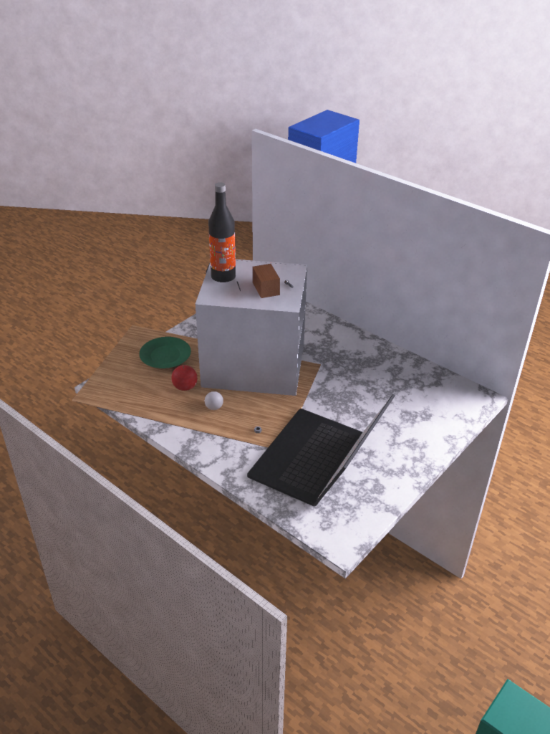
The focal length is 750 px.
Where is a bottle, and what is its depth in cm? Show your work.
Position in the image: (222, 239)
Edges: (220, 182), (223, 281)
Size in pixels = sqrt((223 - 220)**2 + (281 - 182)**2) = 99 px
Physical size ~ 30.6 cm
Distance = focal length * physical size / size in pixels = 750 * 30.6 / 99 = 231.8 cm
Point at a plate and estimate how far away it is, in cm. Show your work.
Position in the image: (165, 352)
Edges: (139, 352), (190, 352)
Size in pixels = 190 - 139 = 51 px
Physical size ~ 16.9 cm
Distance = focal length * physical size / size in pixels = 750 * 16.9 / 51 = 248.5 cm
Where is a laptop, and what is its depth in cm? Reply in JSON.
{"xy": [310, 455], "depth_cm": 214.7}
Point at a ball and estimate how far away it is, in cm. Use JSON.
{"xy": [213, 401], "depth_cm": 227.2}
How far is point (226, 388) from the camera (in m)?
2.383
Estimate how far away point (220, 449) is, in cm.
218.2
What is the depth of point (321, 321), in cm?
268.2
